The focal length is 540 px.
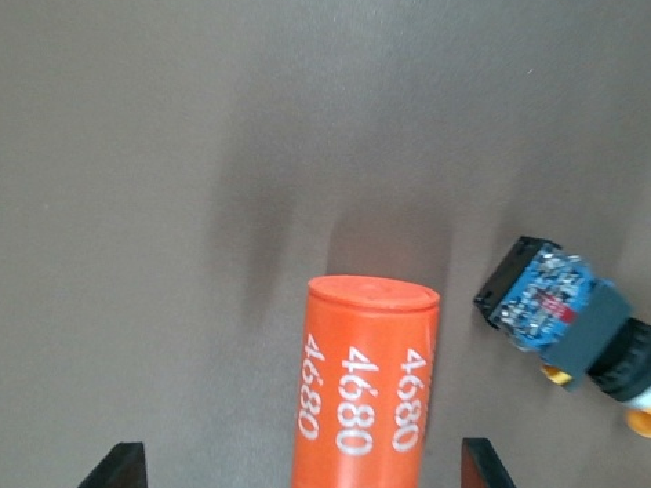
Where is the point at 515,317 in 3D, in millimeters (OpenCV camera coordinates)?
(64, 25, 179)

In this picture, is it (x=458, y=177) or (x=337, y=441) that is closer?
(x=337, y=441)

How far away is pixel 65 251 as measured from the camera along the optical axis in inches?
8.48

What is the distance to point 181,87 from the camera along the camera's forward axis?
0.673 ft

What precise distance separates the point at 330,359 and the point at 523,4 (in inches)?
5.68

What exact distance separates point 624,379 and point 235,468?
6.01 inches

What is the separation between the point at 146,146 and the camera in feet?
0.68

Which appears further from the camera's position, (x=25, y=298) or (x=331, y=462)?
(x=25, y=298)

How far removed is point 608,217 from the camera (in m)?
0.20

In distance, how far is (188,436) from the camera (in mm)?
220

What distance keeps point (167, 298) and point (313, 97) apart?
9.7cm

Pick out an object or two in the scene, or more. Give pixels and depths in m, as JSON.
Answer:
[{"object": "orange-capped button", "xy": [600, 342], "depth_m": 0.176}]

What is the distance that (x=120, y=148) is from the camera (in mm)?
209

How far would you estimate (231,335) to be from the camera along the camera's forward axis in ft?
0.70

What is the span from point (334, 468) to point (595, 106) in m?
0.16

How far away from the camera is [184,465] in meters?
0.22

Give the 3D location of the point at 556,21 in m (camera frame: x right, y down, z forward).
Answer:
(0.084, -0.081, 0.192)
